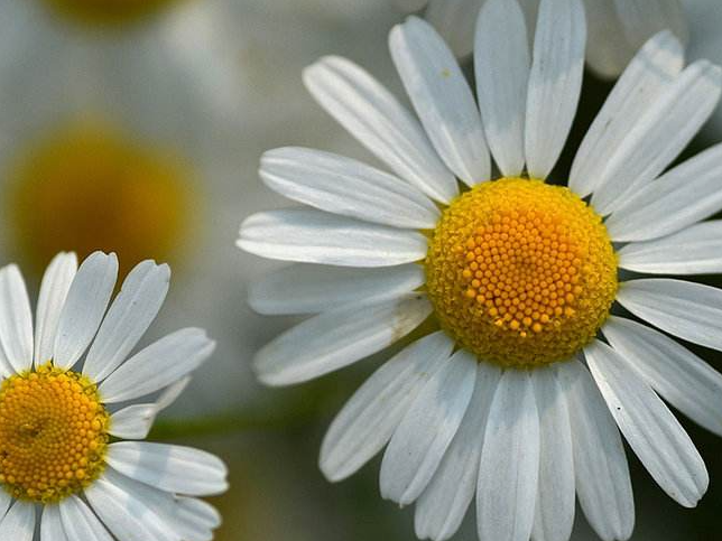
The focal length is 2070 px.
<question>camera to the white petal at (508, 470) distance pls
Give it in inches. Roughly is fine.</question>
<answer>5 inches.</answer>
